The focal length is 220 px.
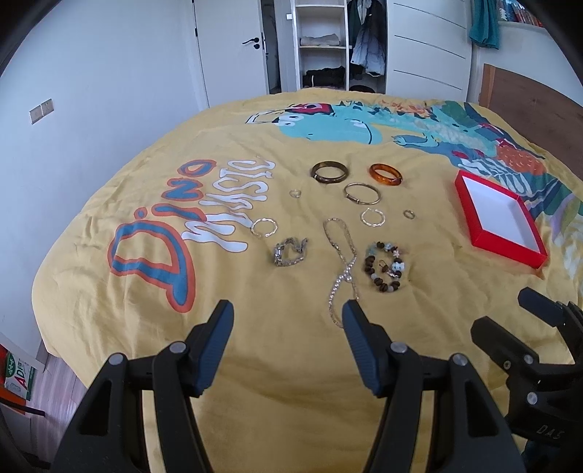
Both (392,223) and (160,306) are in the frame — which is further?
(392,223)

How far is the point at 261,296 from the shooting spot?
0.813ft

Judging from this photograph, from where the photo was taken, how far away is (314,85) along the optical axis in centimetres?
144.8

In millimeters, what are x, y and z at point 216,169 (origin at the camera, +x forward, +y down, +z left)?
(467, -171, 163)

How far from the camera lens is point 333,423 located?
6.08 inches

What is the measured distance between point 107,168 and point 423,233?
5.700 ft

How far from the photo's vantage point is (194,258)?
0.936 ft

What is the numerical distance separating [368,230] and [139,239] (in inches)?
14.83

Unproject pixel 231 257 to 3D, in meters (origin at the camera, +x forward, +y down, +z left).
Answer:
(0.287, 0.015, 0.075)

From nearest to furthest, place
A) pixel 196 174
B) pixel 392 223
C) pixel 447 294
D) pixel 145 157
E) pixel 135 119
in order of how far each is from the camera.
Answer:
1. pixel 447 294
2. pixel 392 223
3. pixel 196 174
4. pixel 145 157
5. pixel 135 119

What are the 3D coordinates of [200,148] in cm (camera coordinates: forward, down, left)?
(57.3, -28.1, 25.6)

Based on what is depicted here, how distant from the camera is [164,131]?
1.610 meters

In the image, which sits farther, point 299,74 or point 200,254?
point 299,74

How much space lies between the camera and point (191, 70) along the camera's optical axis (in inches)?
65.43

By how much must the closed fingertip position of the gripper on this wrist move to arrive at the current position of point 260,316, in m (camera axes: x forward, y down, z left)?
(0.101, 0.042, 0.030)

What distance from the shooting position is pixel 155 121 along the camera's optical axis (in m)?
1.452

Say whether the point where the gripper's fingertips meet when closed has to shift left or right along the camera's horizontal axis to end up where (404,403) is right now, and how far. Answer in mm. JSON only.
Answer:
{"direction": "right", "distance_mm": 34}

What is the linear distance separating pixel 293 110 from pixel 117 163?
4.293 ft

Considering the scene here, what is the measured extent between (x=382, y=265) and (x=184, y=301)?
25.1cm

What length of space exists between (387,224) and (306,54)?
1.923 metres

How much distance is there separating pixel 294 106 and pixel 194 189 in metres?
0.684

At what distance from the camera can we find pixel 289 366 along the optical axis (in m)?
0.194

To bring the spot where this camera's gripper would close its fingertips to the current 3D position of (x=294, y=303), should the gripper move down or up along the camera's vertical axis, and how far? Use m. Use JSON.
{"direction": "down", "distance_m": 0.030}

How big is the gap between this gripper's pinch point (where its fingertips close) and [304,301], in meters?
0.117

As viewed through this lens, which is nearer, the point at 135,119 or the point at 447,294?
the point at 447,294

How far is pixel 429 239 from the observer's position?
29.8 cm

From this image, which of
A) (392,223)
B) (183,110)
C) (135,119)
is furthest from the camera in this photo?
(183,110)
